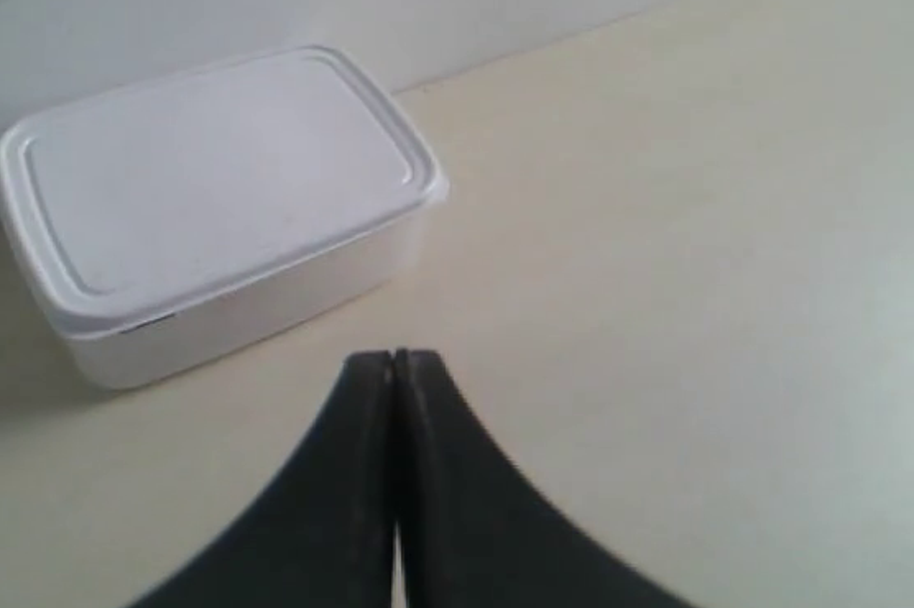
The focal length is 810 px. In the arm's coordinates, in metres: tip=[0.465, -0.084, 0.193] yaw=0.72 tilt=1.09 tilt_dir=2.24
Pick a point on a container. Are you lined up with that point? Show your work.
Container: at (216, 189)
Where the gripper would land if lowered straight down: below the image
Error right in the image ≈ -0.061 m
Error up in the image ≈ 0.188 m
Image right, in the arm's axes = (cos(yaw), sin(yaw)) = (cos(0.72), sin(0.72)) = (0.752, 0.659)
Image up, in the arm's axes = (-sin(yaw), cos(yaw)) = (-0.659, 0.752)
Move = error right * image right + error up * image up = -0.061 * (0.752, 0.659) + 0.188 * (-0.659, 0.752) = (-0.170, 0.101) m
Target = tip + move = (0.465, -0.084) + (-0.170, 0.101) = (0.295, 0.017) m
Distance to move = sqrt((-0.170)^2 + 0.101^2) = 0.198 m
Lined up (within 0.02 m)? 0.198 >= 0.02, so no
